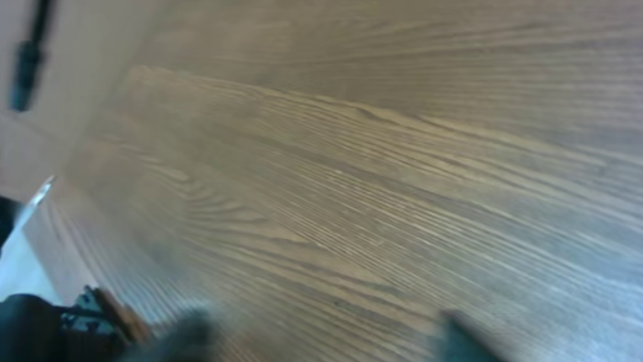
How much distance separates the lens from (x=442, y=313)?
12.06 inches

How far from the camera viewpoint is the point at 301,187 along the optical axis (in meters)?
0.45

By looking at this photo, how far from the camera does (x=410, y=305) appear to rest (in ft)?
1.06

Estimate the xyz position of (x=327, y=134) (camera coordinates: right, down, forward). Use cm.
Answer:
(0.7, -5.4, 46.5)

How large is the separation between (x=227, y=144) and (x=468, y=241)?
1.212 ft

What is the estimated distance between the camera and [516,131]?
33.8cm

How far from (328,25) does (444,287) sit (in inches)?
15.84

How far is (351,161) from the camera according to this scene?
1.395 feet

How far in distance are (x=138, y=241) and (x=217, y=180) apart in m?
0.16

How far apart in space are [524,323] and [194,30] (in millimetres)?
786

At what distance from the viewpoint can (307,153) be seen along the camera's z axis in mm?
469

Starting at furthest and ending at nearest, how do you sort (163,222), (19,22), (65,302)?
(19,22)
(65,302)
(163,222)

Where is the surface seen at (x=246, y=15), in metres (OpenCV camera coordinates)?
(-0.132, -0.296, 0.713)

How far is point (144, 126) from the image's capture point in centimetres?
74.4

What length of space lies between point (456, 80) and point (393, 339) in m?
0.25

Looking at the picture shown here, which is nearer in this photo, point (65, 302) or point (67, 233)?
point (65, 302)

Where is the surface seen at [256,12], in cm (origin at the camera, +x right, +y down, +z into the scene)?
(-11.2, -29.4, 69.7)

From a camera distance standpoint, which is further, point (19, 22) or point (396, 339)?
point (19, 22)

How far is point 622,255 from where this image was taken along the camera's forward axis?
0.847ft

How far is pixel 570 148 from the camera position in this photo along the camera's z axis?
30.6 centimetres

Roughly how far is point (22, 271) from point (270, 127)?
604mm

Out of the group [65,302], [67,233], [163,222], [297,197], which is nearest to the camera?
[297,197]
